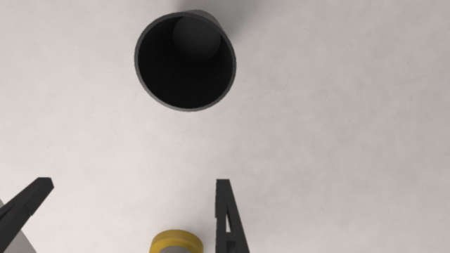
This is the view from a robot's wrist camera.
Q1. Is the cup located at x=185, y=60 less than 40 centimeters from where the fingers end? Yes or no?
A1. yes

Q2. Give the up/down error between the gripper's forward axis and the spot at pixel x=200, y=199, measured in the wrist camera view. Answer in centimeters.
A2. 23.7 centimeters down relative to the gripper axis.

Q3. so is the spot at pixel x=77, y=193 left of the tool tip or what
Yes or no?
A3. yes

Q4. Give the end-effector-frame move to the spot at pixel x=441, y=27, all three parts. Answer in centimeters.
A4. Head 27.0 centimeters to the right, 1.6 centimeters up and 24.3 centimeters forward.

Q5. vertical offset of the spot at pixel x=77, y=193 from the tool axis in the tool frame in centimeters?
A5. Moving 22.7 centimeters down aligns it.

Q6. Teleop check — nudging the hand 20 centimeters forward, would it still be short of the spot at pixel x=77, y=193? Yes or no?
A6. yes

